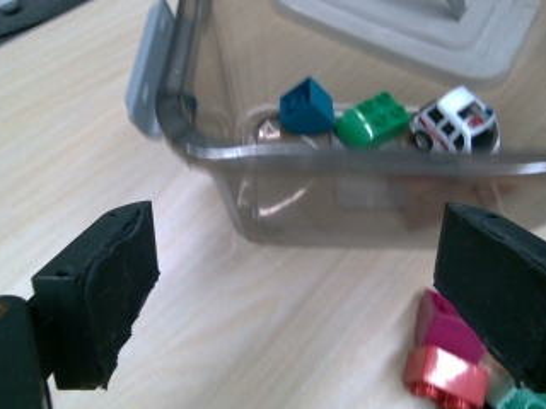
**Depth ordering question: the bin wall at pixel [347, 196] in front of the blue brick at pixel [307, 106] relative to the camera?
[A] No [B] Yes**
[B] Yes

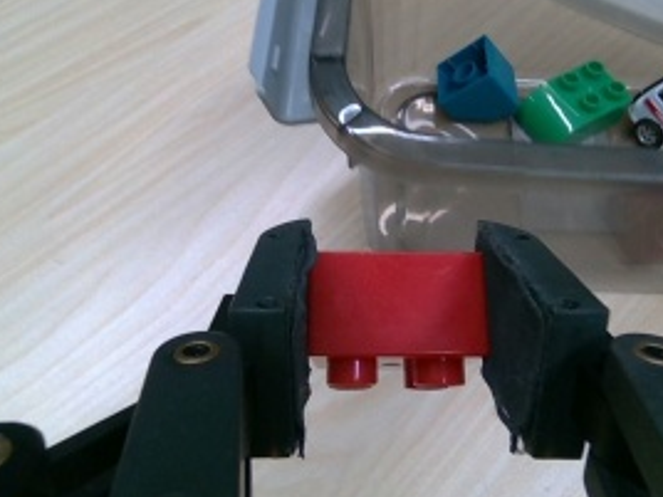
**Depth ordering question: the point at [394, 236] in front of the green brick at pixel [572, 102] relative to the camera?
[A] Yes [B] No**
[A] Yes

